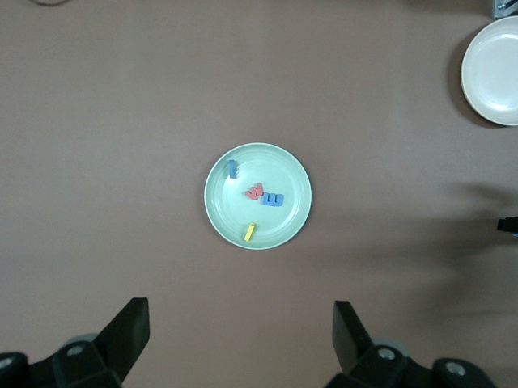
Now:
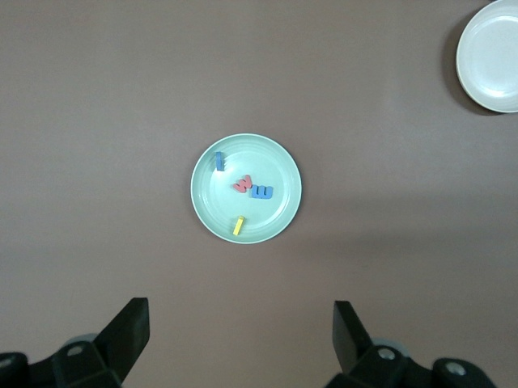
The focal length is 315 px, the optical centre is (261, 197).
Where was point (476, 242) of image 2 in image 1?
[481, 251]
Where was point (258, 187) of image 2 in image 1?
[269, 195]
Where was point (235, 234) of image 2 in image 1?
[246, 240]
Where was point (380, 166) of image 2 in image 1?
[388, 175]
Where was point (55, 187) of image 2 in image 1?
[73, 192]
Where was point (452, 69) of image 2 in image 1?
[457, 83]
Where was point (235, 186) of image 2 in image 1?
[247, 193]
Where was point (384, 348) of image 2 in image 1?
on the gripper
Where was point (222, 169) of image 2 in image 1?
[235, 177]
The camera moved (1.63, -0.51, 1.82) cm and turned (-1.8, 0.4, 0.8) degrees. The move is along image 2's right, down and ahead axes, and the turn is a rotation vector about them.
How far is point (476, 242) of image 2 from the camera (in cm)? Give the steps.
Same point in image 1: (481, 251)
Lens distortion: small
With the camera's turn undone = (481, 251) rotated by (1.8, -0.4, -0.8) degrees = (477, 238)
Parallax in y = 238 − 242 = -4 px, too small to triangulate
Estimated depth ≈ 60.6 cm
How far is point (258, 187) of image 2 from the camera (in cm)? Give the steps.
Same point in image 1: (269, 195)
Lens distortion: small
With the camera's turn undone = (269, 195) rotated by (1.8, -0.4, -0.8) degrees = (267, 185)
Parallax in x = 267 − 258 = 9 px, too small to triangulate
Estimated depth ≈ 58.4 cm
